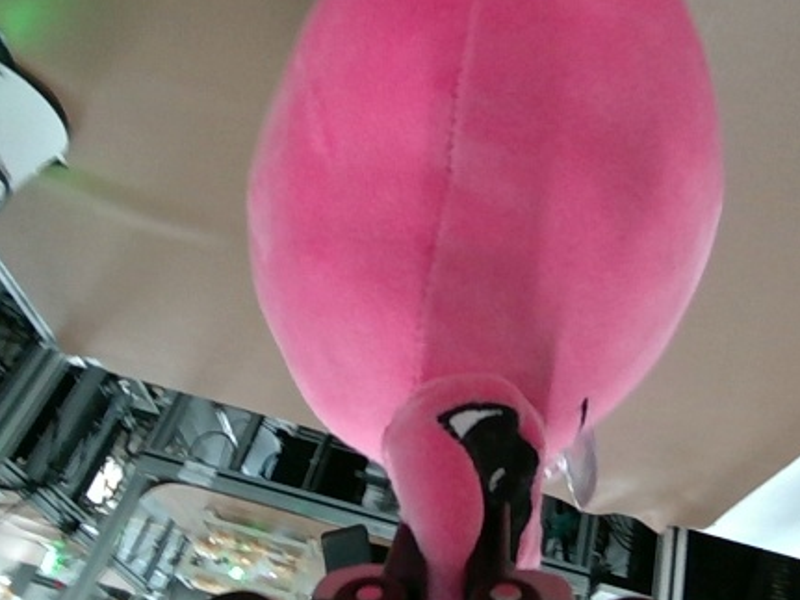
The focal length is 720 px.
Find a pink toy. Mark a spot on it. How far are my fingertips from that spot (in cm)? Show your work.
Where the fingertips would meet: pixel (455, 571), depth ≈ 16.4 cm
Pink toy: pixel (485, 197), depth ≈ 16.1 cm
Forward = object depth - fingertip depth = 16.1 - 16.4 = -0.3 cm
Right of the fingertips ≈ 0.7 cm
Down from the fingertips ≈ -8.5 cm
Distance = √(forward² + right² + down²) = √((-0.3)² + 0.7² + (-8.5)²) = 8.5 cm
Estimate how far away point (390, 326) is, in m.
0.164
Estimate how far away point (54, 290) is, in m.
1.091
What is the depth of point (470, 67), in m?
0.166
